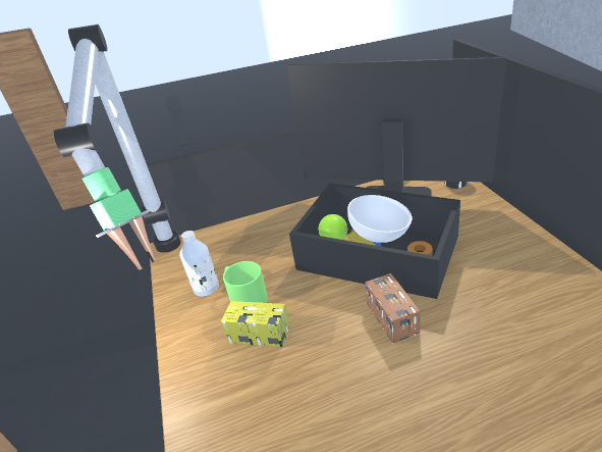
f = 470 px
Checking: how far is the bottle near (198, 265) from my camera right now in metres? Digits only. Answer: 1.16
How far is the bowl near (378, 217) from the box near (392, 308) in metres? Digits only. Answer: 0.35
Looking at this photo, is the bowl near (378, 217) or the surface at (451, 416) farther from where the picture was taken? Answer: bowl near (378, 217)
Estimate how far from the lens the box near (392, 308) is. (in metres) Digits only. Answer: 0.99
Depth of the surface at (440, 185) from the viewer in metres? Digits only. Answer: 1.50
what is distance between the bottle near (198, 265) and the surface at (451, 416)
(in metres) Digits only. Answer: 0.67
